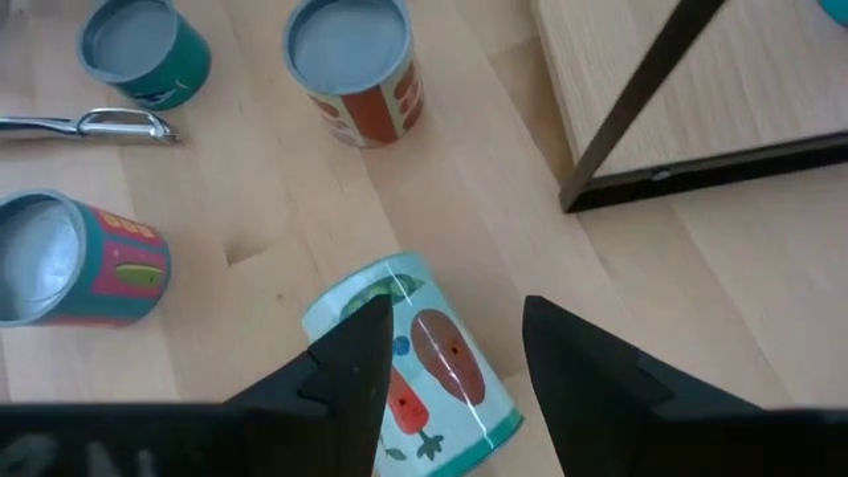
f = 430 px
the teal can near (x=84, y=257) offset from gripper (L/R) - Left: 16.6 cm.
the teal can near (x=84, y=257) along-axis offset from the jaw tips - 8.3 cm.
